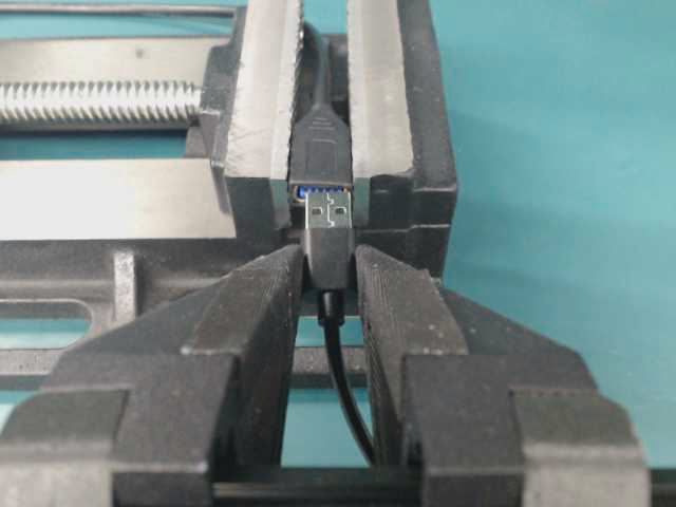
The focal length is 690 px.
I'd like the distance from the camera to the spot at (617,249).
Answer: It's 25.6 centimetres away.
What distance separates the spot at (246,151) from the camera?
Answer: The depth is 20.2 centimetres.
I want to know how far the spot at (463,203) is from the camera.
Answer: Around 27.4 centimetres.
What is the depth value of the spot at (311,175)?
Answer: The depth is 19.8 centimetres.
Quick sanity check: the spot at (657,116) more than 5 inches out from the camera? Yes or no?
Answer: yes
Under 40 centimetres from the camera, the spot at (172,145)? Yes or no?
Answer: yes
